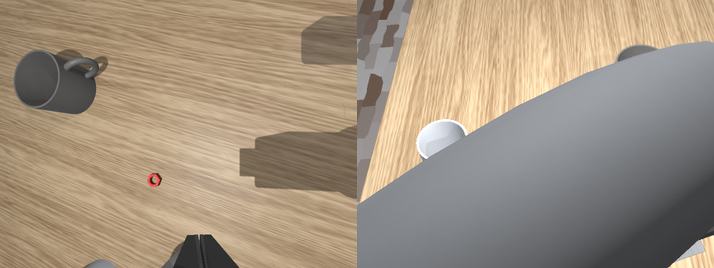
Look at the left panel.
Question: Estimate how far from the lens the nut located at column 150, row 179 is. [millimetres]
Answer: It's 379 millimetres away.

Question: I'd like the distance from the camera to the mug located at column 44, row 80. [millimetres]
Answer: About 412 millimetres.

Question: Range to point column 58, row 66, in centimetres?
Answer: About 34.0 centimetres from the camera.

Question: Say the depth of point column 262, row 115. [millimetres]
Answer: Point column 262, row 115 sits about 337 millimetres away.

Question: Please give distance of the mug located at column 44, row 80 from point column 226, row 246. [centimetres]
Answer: ~40.9 centimetres

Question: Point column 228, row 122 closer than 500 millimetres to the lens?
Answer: Yes.

